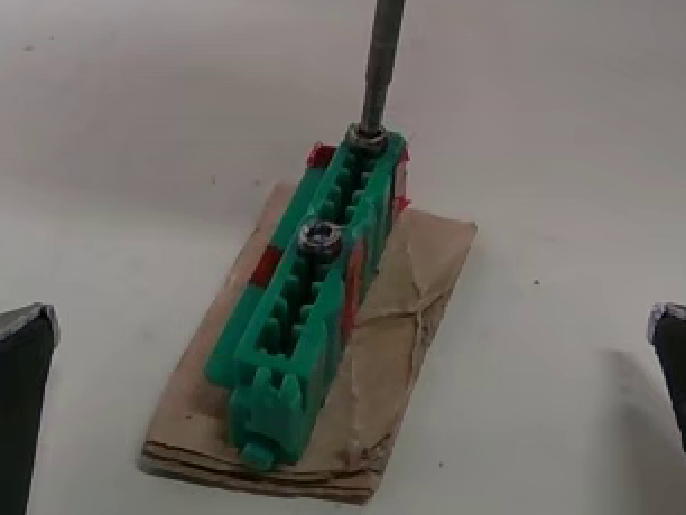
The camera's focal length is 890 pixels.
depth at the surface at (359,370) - 10.7 cm
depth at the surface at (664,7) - 17.8 cm
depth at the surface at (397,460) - 10.0 cm
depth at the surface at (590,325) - 11.5 cm
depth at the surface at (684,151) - 14.3 cm
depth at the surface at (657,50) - 16.5 cm
